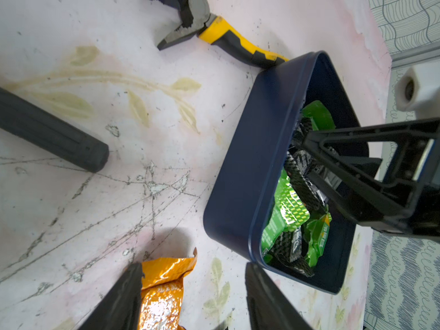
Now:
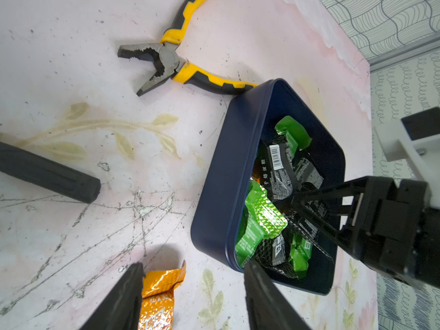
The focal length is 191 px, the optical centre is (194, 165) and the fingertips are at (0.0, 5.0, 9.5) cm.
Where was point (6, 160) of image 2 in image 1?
out of view
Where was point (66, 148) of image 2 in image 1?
[69, 102]
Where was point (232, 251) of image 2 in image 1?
[257, 243]
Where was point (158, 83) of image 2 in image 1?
[184, 36]
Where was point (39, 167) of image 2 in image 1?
[34, 120]
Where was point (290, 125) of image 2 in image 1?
[317, 110]
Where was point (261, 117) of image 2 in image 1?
[300, 92]
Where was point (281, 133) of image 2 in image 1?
[306, 118]
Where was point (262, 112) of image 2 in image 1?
[301, 87]
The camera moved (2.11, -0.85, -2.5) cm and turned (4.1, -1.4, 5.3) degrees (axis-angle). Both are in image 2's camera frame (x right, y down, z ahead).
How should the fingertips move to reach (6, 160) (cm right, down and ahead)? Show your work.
In image 1: out of view, so can't triangulate
Depth by eye ≈ 11.6 cm
Right of the camera = (x - centre x) · depth / focal length = (6 - 194) · 11.6 / 191 = -11.4 cm
Down from the camera = (y - centre y) · depth / focal length = (160 - 165) · 11.6 / 191 = -0.3 cm
Offset = (right, down, depth) - fingertips = (-11.4, -0.3, 11.6) - (0.0, 5.0, 9.5) = (-11.4, -5.3, 2.1) cm
Would the fingertips close on that exact spot? no
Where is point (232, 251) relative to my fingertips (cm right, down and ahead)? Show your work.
In image 1: (257, 243)
Lens distortion: small
Without the rotation = (257, 243) rotated by (-4.1, 1.4, -5.3) degrees = (272, 254)
Shift in x = 272 - 232 = 40 px
Pixels from centre = 272 - 194 = 78 px
Depth = (focal length · move right - pixels from centre · move ahead) / shift = (191 · 2.11 - 78 · (-2.5)) / 40 = (403.01 - (-195)) / 40 = 598.01 / 40 = 15.0 cm
Right of the camera ≈ 3.0 cm
Down from the camera ≈ 6.3 cm
Offset = (right, down, depth) - fingertips = (3.0, 6.3, 15.0) - (0.0, 5.0, 9.5) = (3.0, 1.3, 5.5) cm
Would the fingertips close on that exact spot? no
